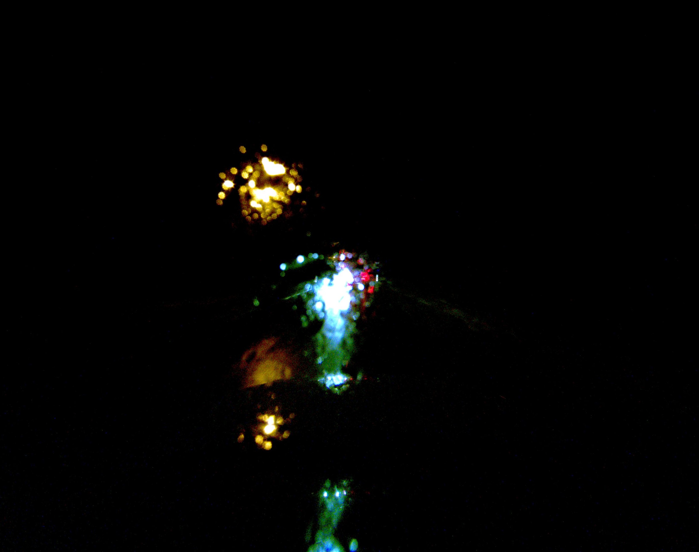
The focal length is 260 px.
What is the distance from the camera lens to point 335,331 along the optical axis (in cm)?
699

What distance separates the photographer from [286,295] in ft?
58.8

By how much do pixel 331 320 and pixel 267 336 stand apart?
2.59m

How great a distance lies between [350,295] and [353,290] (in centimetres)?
61

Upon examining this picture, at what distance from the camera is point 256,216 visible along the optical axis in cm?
1555

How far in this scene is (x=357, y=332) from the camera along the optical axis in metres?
6.95

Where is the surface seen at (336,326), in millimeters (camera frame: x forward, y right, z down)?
(7639, -520, 1500)

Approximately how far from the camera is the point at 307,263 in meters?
40.2

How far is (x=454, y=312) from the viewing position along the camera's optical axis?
939 centimetres

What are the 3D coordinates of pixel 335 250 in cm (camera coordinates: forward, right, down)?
(7168, -527, -642)

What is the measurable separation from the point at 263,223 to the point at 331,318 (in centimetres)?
4835

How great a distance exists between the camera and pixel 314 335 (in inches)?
269

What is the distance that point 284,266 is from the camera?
53103mm

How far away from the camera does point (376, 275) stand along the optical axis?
40.5 m

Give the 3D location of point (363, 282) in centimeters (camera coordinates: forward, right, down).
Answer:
(2542, 89, 79)
